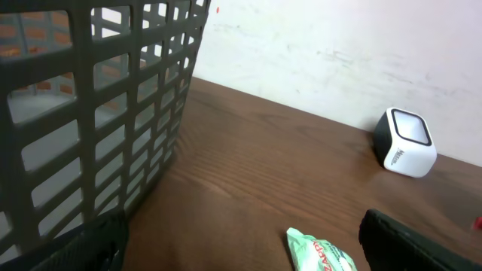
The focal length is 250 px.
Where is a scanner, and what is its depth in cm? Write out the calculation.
Position in the image: (407, 143)
Endpoints: (373, 132), (436, 153)
Size in pixels = √((436 - 373)² + (153 - 132)²) = 66 px
Physical size ≈ 12.5 cm
Depth = focal length × physical size / size in pixels = 250 × 12.5 / 66 = 47.3 cm
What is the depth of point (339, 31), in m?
0.512
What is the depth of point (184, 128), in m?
0.429
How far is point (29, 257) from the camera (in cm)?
6.1
